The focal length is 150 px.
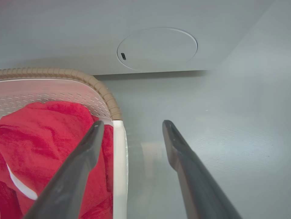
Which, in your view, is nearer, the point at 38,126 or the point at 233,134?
the point at 38,126

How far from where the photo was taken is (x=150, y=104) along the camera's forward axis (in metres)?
0.272

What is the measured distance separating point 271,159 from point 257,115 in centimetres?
6.9

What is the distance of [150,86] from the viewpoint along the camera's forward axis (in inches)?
11.29

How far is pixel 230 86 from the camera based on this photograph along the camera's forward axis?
0.265 m

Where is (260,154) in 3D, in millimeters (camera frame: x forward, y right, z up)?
(230, 178, -70)

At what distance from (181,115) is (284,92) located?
168mm

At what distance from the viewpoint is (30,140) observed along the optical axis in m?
0.175

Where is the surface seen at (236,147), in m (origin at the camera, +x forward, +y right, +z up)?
(0.239, 0.145, -0.061)

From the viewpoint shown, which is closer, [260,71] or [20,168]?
[20,168]

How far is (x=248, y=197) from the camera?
0.711 ft

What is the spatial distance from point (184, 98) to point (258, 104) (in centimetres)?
11.7

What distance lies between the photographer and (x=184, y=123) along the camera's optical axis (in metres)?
0.263

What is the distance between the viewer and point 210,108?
0.262 meters

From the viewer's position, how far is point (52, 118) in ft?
0.606

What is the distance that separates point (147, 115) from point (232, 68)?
0.553 ft

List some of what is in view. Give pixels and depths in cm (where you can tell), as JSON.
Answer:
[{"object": "garment", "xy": [43, 131], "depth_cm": 17.8}, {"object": "round cover", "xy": [157, 48]}, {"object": "handle", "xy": [119, 170]}]
